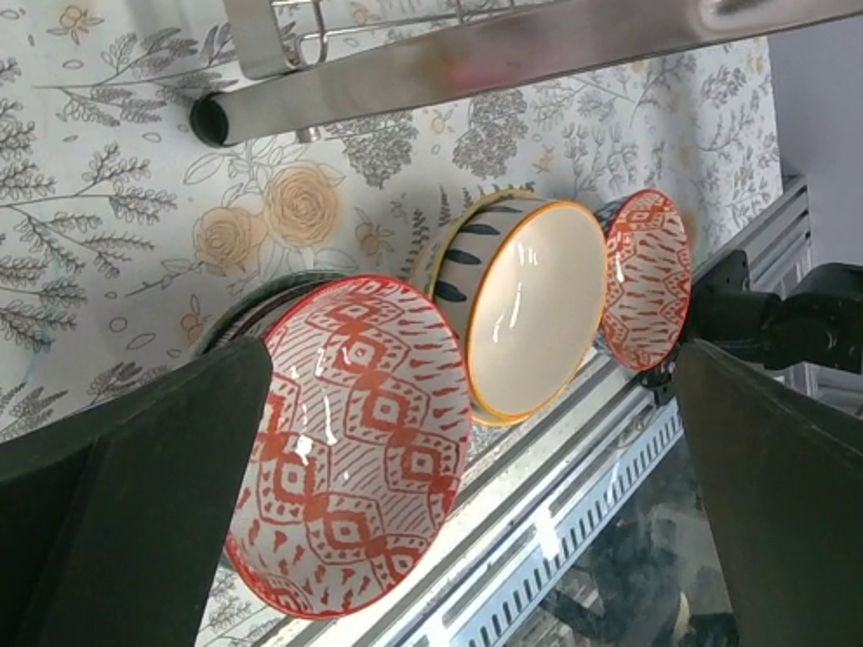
**how far in front of the tool tip is the red-white bowl at <347, 496>, along the approach
No need to be exact.**
2 cm

**What direction, left or right, puts the gripper in line with the red-white bowl at <347, 496>?**
left

